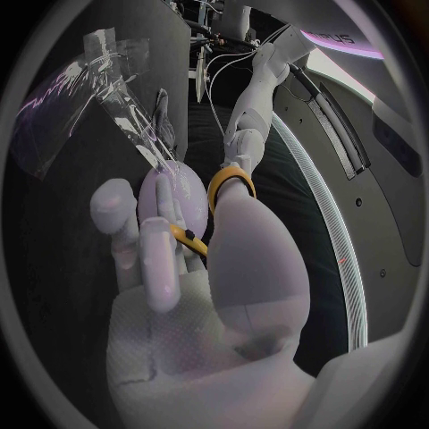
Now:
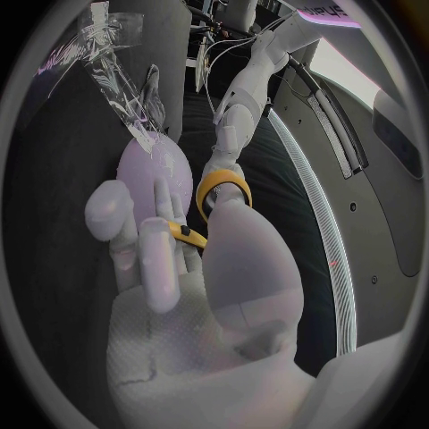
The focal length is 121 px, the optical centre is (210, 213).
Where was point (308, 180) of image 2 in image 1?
[313, 180]
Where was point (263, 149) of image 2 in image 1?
[267, 153]
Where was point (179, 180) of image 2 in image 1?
[199, 206]
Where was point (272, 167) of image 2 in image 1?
[277, 170]
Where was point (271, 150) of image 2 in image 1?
[275, 153]
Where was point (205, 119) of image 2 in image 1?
[207, 128]
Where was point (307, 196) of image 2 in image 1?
[313, 195]
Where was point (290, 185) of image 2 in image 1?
[296, 186]
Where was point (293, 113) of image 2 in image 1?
[294, 113]
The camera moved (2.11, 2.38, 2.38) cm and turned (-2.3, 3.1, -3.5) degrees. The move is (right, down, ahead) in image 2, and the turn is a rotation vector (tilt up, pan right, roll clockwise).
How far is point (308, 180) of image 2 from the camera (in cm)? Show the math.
In image 1: (313, 180)
Lens distortion: too large to triangulate
Depth ≈ 129.1 cm
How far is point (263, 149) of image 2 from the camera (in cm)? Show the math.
In image 1: (267, 153)
Lens distortion: too large to triangulate
Depth ≈ 150.8 cm
